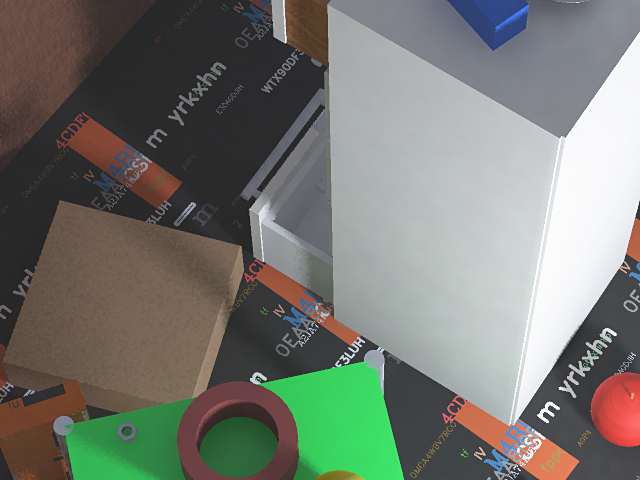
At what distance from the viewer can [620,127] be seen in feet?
6.802

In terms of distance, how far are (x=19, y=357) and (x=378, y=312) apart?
1.220 feet

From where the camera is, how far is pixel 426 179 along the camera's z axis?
208.9 centimetres

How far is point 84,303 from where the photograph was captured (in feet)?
8.113

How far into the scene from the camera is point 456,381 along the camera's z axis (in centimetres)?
246.8

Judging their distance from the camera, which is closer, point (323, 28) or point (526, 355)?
point (323, 28)

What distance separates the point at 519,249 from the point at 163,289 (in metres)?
0.514

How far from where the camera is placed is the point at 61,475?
2.442 m

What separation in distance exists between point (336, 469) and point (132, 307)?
357 millimetres

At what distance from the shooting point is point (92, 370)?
244.3 cm

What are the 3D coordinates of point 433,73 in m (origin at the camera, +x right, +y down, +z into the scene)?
(0.091, -0.133, 1.909)

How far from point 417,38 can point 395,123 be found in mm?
139

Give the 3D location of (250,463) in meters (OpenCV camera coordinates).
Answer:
(-0.065, 0.208, 2.223)

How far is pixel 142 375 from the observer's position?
96.05 inches

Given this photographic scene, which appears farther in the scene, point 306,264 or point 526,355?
point 306,264

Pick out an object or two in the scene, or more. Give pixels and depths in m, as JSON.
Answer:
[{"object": "nut", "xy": [125, 427], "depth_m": 2.233}]

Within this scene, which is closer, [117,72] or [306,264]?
[306,264]

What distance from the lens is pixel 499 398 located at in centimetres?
243.2
